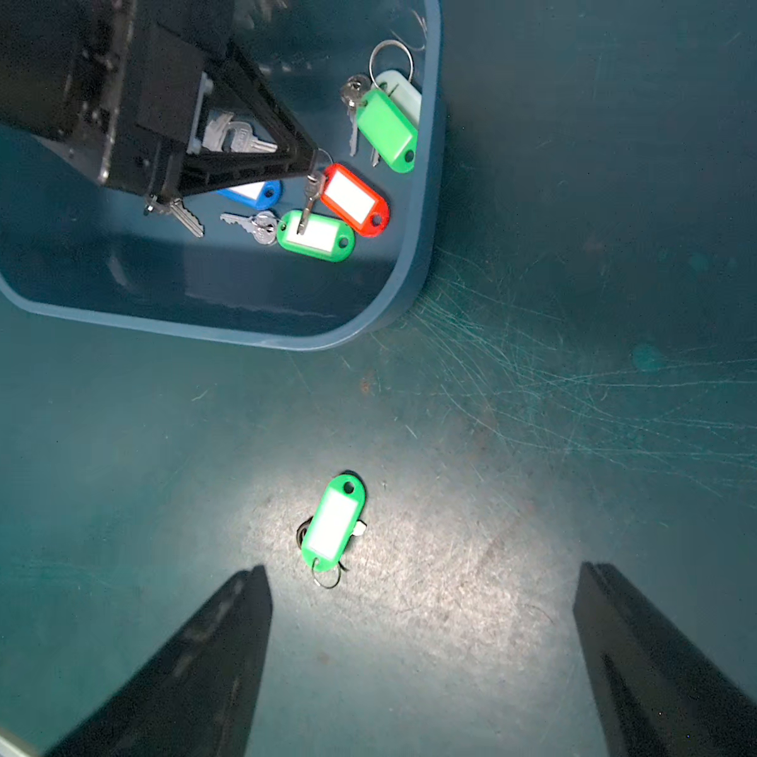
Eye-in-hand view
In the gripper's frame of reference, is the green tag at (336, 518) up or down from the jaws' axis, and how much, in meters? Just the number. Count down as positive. 0.085
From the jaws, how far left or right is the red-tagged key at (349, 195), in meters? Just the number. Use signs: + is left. 0.042
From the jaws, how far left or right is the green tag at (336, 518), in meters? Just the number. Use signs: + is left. 0.047
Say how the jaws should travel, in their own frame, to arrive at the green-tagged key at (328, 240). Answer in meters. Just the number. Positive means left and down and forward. (0.054, -0.039, 0.180)
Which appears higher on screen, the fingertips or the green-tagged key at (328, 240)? the green-tagged key at (328, 240)
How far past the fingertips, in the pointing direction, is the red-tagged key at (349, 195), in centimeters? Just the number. 18.8
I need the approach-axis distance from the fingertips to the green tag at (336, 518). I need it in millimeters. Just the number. 110
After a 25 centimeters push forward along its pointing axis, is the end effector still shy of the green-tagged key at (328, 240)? nope
